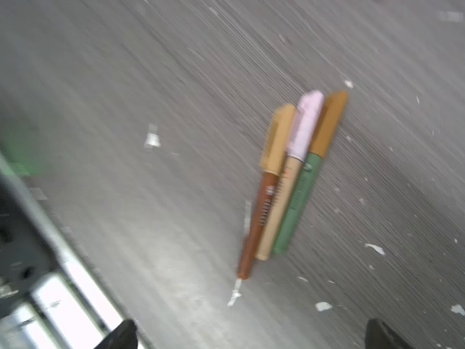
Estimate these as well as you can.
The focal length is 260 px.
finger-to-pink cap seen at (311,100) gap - 17 cm.
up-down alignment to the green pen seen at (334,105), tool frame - Up 5 cm.
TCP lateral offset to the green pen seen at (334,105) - Right 6 cm.
